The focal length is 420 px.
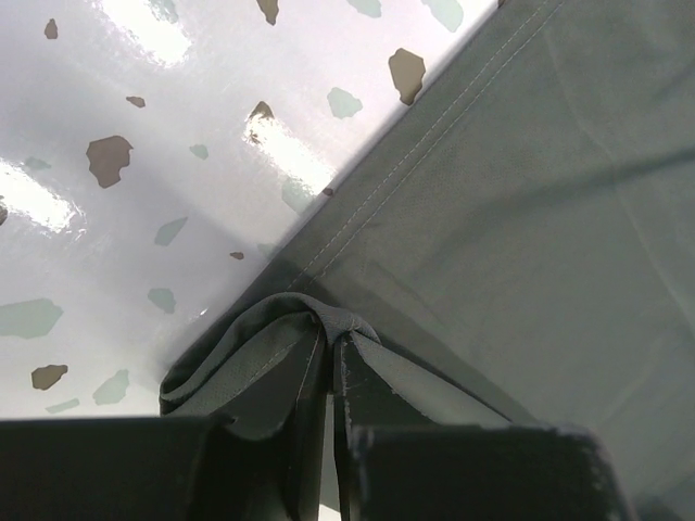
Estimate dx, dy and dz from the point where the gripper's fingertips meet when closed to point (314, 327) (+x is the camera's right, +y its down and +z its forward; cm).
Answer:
(-0.5, -0.3, -0.8)

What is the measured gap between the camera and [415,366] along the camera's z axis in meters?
0.210

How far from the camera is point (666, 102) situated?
21.2cm

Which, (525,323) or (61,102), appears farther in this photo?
(525,323)

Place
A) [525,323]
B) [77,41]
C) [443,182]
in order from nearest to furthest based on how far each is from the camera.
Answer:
1. [77,41]
2. [443,182]
3. [525,323]

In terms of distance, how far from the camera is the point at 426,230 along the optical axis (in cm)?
18.6

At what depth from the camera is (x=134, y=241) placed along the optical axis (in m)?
0.145

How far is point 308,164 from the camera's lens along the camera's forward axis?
0.158m

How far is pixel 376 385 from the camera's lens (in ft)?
0.298

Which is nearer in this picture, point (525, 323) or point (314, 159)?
point (314, 159)

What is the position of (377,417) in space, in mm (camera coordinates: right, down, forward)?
(4, 27, 74)

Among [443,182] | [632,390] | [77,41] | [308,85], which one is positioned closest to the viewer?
[77,41]

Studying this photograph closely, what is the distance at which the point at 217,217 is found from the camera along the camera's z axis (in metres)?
0.152

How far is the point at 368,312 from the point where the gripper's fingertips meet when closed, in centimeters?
4.4

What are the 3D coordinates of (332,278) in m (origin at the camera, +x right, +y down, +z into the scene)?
(-0.009, 0.006, 0.177)

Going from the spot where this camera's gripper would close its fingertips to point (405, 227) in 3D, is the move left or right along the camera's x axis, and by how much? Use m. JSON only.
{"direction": "right", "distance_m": 0.030}

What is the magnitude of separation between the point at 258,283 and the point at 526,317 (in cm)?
14.5

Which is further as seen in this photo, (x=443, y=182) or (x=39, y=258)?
(x=443, y=182)

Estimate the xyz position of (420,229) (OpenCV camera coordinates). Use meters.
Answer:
(0.029, -0.015, 0.185)

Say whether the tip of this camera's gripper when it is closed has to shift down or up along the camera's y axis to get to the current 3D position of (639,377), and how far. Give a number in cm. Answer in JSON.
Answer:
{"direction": "down", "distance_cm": 5.4}

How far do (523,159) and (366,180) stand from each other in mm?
78

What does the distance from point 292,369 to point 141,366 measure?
9.1 cm

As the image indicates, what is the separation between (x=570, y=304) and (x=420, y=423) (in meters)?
0.196

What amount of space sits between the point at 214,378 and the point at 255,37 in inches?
4.77

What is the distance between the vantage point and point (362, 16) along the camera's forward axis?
14.7 centimetres

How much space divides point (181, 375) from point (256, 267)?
2.08 inches

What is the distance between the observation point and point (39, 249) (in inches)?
5.32
